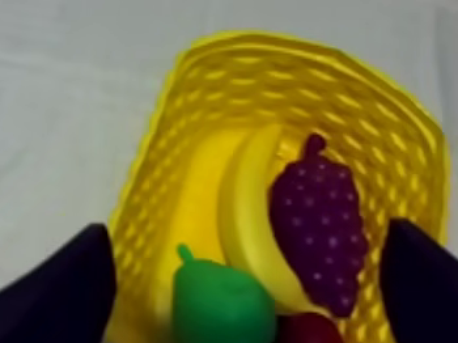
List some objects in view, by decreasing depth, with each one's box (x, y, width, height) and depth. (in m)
dark red toy fruit: [270, 134, 98, 183]; 0.329 m
yellow toy banana: [217, 124, 101, 189]; 0.319 m

